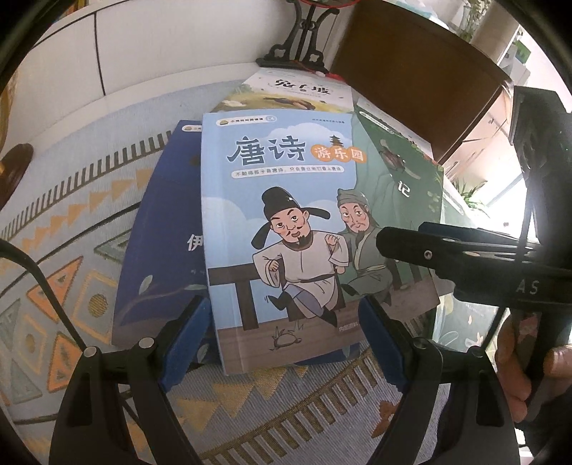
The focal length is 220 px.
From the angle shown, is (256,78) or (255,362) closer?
(255,362)

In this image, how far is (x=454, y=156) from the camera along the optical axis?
13.00 inches

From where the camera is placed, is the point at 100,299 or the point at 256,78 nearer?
the point at 100,299

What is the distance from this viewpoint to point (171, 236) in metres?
0.14

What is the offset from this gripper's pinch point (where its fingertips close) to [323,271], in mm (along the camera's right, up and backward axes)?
(26, 14, -5)

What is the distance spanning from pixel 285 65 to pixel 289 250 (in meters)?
0.41

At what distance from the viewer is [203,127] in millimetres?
168

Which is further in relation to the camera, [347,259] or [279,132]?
[279,132]

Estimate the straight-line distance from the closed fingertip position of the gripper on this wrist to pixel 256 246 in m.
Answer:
0.03

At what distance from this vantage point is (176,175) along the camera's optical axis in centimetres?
16.4

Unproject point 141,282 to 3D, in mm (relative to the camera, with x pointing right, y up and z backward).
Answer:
(-94, -29, -122)

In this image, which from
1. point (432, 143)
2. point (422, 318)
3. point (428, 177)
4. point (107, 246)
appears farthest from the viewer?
point (432, 143)

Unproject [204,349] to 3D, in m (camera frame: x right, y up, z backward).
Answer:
(-0.048, -0.067, -0.114)

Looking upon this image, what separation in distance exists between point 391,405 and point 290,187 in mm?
189

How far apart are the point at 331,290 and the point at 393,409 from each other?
119 millimetres

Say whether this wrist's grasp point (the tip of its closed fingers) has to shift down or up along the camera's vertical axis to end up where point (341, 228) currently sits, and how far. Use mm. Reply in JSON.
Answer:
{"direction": "up", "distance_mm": 42}

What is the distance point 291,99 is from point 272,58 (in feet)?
0.65

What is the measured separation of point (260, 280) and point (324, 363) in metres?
0.07

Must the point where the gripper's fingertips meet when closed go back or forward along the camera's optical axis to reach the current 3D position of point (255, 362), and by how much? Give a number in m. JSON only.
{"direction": "back", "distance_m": 0.023}

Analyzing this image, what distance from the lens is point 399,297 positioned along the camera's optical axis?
5.45 inches

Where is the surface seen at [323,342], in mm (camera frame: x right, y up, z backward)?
(24, -62, -119)

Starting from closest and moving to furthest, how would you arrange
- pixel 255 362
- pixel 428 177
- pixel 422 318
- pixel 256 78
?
pixel 255 362
pixel 422 318
pixel 428 177
pixel 256 78

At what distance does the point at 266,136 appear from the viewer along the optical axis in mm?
173

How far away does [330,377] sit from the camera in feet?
0.41

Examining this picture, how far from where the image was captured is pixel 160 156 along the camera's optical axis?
17.2 centimetres

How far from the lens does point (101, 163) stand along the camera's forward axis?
0.521 feet

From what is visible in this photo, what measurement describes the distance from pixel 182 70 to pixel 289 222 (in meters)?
0.38
